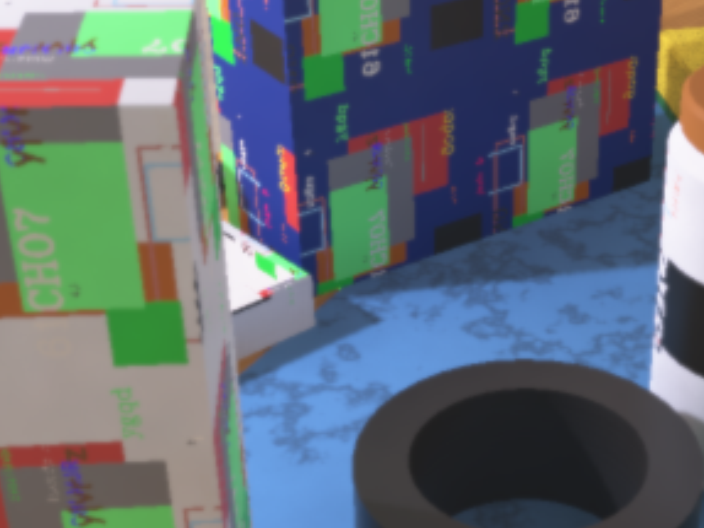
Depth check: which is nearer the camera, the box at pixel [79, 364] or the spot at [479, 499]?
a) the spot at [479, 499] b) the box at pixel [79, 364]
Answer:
b
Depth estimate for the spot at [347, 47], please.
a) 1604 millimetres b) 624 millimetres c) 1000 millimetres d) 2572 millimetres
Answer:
b
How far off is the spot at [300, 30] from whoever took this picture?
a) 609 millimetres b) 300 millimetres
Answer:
a
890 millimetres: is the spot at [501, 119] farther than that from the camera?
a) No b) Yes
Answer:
a
